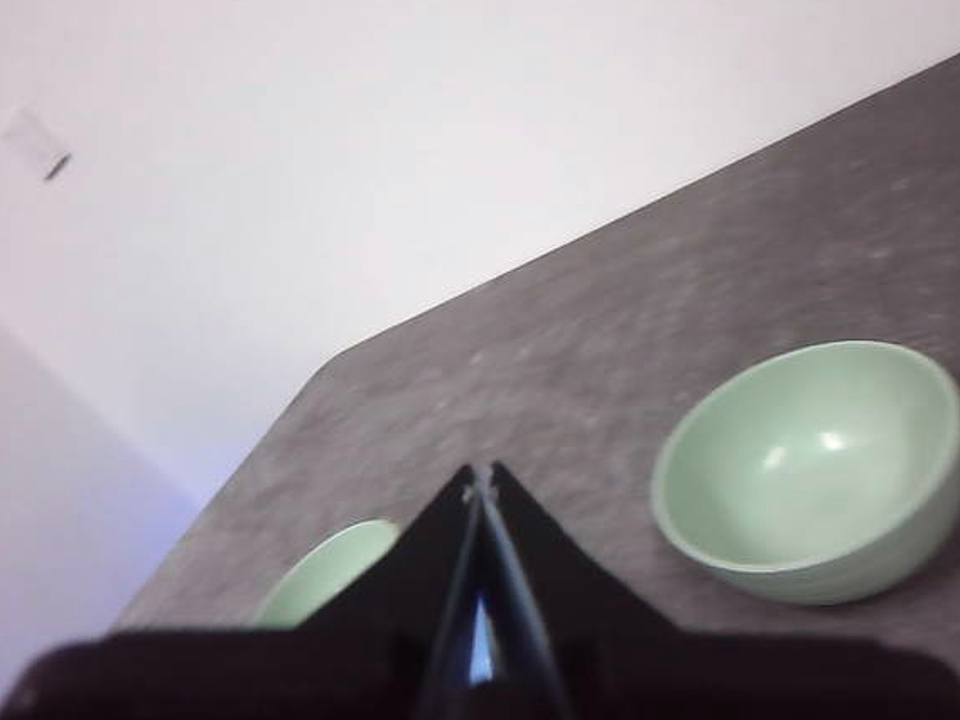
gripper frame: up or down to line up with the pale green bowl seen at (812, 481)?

It's down.

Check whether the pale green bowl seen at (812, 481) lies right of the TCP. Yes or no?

Yes.

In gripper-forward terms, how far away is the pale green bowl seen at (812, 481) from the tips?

221 mm from the fingertips.

